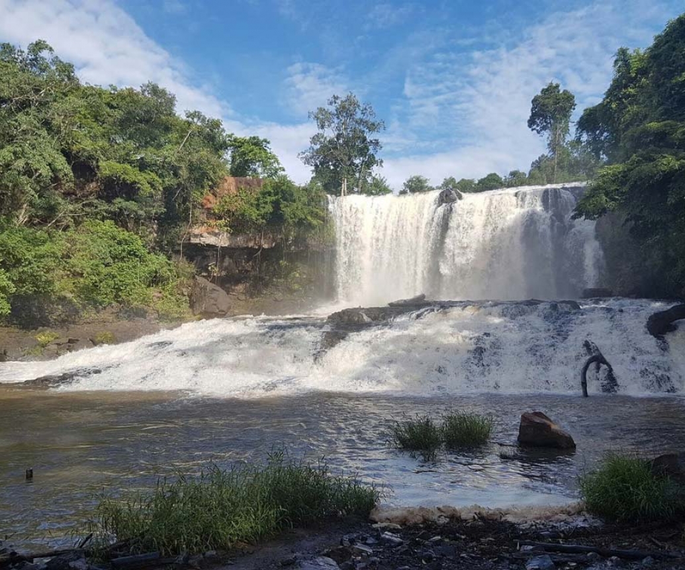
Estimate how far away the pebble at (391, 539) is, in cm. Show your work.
Endpoints: (381, 534), (401, 544)
Real size ≈ 20.9 cm
Size in pixels = √((401 - 381)² + (544 - 534)²) = 22 px
Focal length ≈ 560 px
Depth = focal length · real size / size in pixels = 560 · 20.9 / 22 = 532.0 cm
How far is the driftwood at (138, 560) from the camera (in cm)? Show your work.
Endpoints: (110, 565), (160, 558)
Real size ≈ 40.5 cm
Size in pixels = √((160 - 110)² + (565 - 558)²) = 50 px
Depth = focal length · real size / size in pixels = 560 · 40.5 / 50 = 453.6 cm
